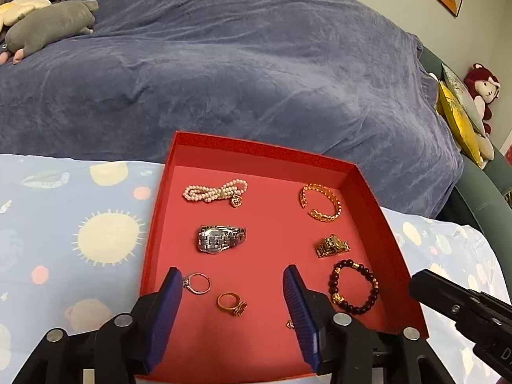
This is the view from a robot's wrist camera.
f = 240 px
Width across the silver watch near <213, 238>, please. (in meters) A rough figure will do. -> Just about 0.02 m.
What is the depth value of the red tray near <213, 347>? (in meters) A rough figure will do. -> Approximately 0.17 m.
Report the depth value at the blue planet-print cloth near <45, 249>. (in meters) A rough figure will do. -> 0.18 m, roughly.
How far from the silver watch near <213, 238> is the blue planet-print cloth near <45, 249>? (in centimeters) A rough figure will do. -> Straight line: 17 cm.
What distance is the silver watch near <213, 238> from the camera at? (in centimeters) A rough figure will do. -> Roughly 22 cm from the viewpoint.
